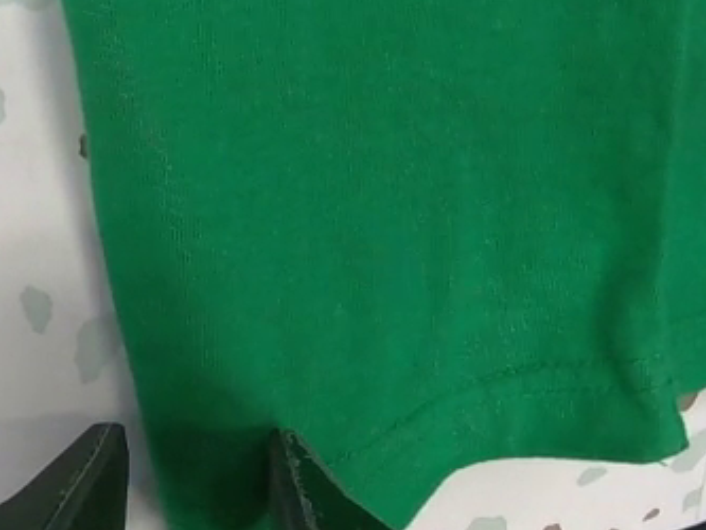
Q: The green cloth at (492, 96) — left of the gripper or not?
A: No.
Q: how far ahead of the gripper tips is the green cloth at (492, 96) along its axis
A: Approx. 52 mm.
